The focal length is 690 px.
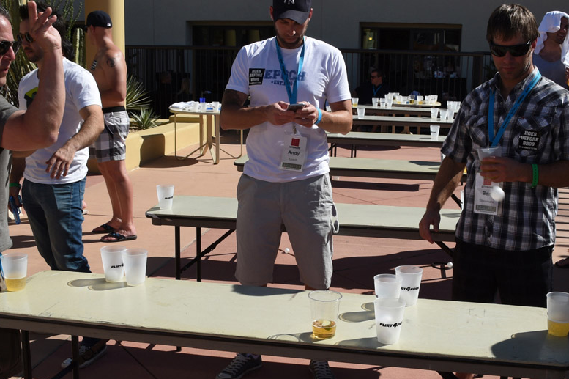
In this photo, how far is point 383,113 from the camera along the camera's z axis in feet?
43.9

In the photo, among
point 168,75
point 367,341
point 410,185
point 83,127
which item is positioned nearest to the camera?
point 367,341

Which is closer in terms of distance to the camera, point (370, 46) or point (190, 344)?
point (190, 344)

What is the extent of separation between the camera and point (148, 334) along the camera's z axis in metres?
2.62

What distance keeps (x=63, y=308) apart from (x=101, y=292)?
9.7 inches

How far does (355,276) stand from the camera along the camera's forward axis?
576 centimetres

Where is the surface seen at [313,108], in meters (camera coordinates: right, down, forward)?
(0.15, -0.41, 3.53)

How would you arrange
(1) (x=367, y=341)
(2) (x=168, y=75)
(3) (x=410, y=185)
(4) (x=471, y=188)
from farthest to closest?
(2) (x=168, y=75), (3) (x=410, y=185), (4) (x=471, y=188), (1) (x=367, y=341)

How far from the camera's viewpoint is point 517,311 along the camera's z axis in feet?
9.23

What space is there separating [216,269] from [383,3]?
14.1 m

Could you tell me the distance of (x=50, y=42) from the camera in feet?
8.92

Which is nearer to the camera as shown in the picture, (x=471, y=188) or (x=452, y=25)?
(x=471, y=188)

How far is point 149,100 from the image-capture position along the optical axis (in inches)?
552

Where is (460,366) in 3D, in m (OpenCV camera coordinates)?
(0.61, 0.61, 2.35)

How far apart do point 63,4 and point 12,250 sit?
51.6 feet

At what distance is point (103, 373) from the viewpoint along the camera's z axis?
3.99 m

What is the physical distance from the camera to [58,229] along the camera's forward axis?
13.4 feet

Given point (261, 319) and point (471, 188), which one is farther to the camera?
point (471, 188)

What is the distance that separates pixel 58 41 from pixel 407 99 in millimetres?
10269

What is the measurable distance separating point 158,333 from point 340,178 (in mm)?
8282

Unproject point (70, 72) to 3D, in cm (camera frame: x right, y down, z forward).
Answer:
(-130, -71, 429)

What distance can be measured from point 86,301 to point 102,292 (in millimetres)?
144

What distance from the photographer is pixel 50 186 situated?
13.4ft
